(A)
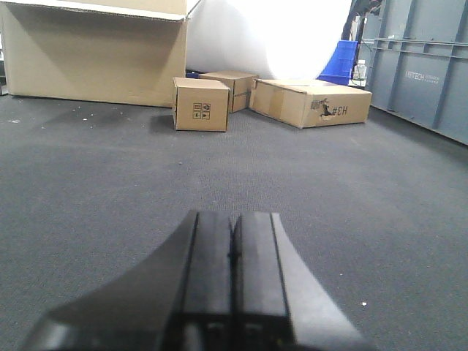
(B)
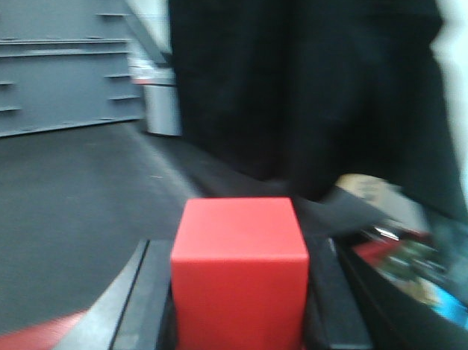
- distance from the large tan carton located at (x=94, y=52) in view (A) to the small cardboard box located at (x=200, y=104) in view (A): 34.9 cm
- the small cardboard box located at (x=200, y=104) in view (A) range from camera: 76.9 cm
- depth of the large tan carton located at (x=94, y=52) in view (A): 91.9 cm
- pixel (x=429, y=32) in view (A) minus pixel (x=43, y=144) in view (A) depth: 33.6 cm
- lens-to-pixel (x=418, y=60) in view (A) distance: 100.9 cm
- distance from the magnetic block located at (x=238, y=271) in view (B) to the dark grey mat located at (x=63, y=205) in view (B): 64.6 cm
